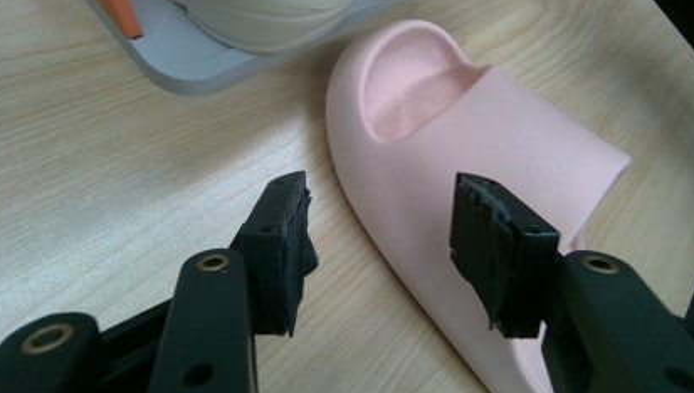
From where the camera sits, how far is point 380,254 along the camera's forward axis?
7.30 inches

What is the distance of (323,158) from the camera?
191 mm

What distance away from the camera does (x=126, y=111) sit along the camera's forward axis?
16.0cm

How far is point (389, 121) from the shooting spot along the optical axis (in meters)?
0.19

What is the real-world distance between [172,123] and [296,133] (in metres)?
0.06

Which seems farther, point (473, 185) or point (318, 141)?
point (318, 141)

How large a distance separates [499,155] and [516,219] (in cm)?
8.2

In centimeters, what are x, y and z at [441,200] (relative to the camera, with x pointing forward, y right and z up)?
(15.4, 4.0, -0.2)

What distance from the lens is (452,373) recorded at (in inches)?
7.06

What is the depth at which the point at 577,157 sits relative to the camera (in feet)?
0.48

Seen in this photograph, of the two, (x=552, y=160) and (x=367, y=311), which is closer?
(x=552, y=160)

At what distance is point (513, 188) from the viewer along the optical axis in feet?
0.48

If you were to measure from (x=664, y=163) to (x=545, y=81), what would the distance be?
0.463 ft

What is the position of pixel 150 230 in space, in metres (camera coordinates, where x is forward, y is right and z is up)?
(0.148, -0.081, -0.014)

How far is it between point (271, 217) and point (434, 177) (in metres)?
0.09

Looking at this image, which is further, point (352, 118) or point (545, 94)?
point (545, 94)

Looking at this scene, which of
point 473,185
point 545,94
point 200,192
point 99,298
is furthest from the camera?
point 545,94

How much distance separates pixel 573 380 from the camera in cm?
6.6

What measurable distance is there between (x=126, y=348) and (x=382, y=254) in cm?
13.4

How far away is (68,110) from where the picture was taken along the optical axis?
0.15 meters

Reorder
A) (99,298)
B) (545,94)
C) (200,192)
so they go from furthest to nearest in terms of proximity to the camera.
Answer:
(545,94), (200,192), (99,298)

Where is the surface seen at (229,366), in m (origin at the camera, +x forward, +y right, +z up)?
(0.050, -0.016, -0.024)

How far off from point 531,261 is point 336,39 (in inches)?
7.37
